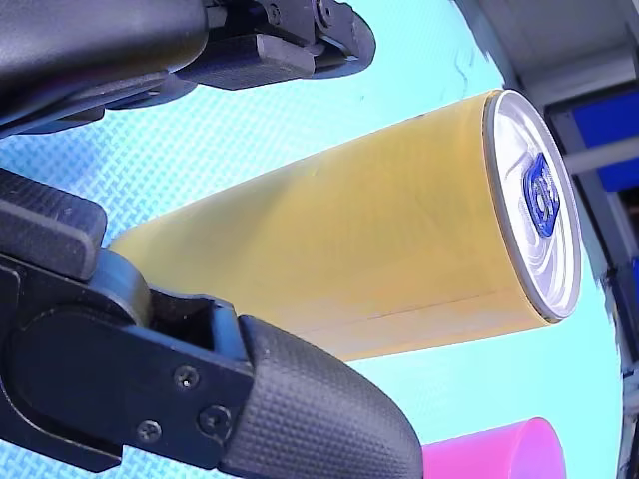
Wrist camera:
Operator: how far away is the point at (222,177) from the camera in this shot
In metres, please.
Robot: 0.358 metres
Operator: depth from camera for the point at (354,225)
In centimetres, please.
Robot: 18.3 centimetres
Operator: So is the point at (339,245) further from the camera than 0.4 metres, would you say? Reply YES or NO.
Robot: NO
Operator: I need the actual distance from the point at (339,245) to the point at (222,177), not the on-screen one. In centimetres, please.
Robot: 18.3 centimetres
